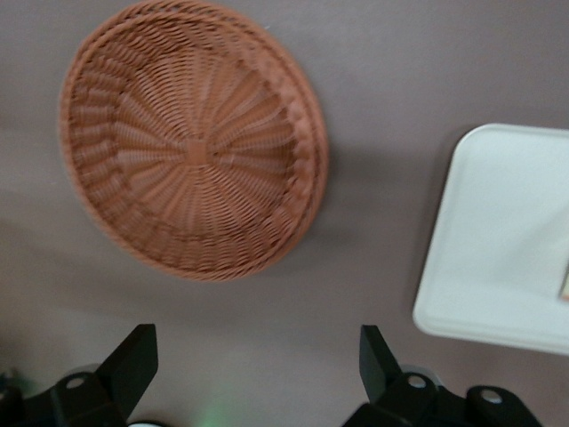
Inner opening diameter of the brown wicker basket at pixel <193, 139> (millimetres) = 275
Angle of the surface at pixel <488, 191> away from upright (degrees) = 90
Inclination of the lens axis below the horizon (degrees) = 68
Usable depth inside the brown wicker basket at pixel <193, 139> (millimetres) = 45
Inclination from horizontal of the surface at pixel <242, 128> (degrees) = 1
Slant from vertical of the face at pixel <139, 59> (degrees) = 35
